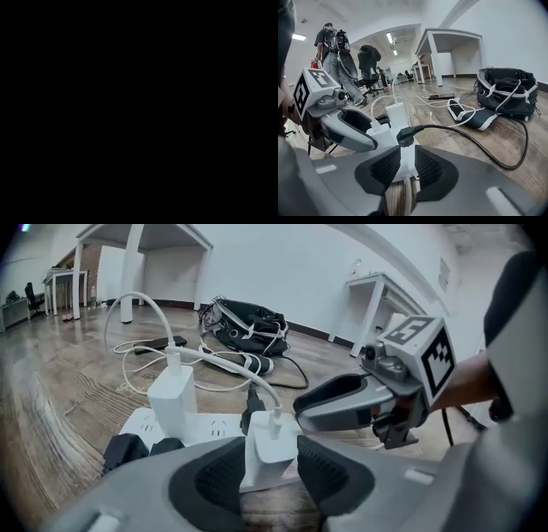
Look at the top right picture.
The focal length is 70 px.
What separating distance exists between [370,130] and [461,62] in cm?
208.6

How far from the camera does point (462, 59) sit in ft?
4.442

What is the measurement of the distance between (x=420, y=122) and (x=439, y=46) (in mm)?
1624

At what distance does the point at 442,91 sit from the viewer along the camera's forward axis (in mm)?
650

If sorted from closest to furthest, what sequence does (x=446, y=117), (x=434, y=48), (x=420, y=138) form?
(x=420, y=138) < (x=446, y=117) < (x=434, y=48)

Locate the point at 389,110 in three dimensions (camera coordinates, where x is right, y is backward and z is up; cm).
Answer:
(-6.6, -19.9, -0.7)

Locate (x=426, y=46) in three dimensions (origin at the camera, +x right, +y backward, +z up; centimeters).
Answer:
(25.5, -110.7, 109.7)

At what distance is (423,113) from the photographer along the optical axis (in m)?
0.323

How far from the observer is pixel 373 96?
147.5cm

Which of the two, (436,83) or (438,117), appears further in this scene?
(436,83)

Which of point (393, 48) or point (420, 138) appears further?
point (393, 48)

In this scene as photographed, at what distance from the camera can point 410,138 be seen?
14.4 centimetres

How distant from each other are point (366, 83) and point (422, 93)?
4.710 feet

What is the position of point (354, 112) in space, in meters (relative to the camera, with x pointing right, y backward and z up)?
(-0.128, -0.138, -0.011)

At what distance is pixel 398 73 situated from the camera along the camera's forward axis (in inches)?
200.08

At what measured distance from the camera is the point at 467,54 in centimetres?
118.3

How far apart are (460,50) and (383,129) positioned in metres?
2.089

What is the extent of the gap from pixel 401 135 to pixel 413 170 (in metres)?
0.068

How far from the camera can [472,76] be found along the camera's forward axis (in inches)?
50.49

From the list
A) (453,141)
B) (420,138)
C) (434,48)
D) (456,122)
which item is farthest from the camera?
(434,48)

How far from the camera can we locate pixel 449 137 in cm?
17.4

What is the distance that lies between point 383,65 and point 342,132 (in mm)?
6113

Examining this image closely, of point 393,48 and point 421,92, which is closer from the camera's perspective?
point 421,92
